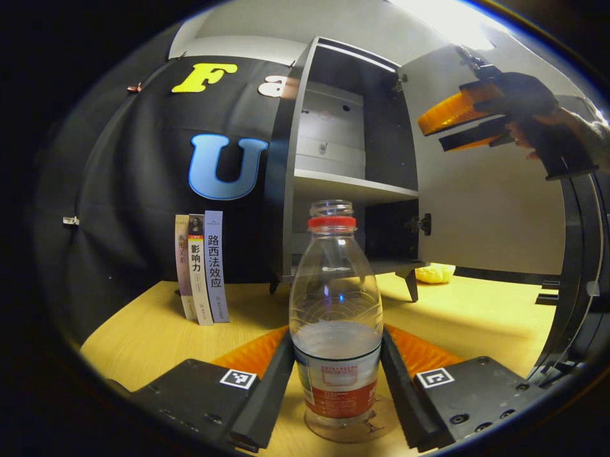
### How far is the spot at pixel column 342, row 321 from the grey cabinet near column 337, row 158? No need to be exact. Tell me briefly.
Best guess: 69 cm.

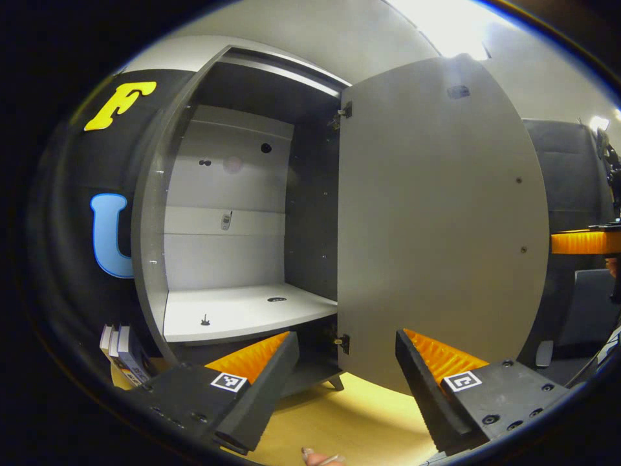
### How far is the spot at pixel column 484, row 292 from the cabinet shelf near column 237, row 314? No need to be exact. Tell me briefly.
Best guess: 40 cm.

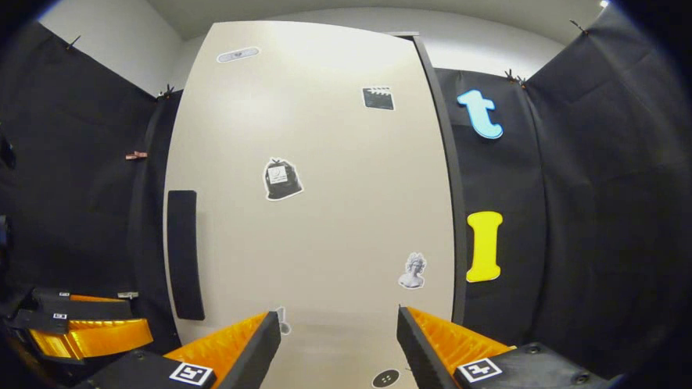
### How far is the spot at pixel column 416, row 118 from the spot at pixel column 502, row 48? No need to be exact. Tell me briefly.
Best guess: 153 cm.

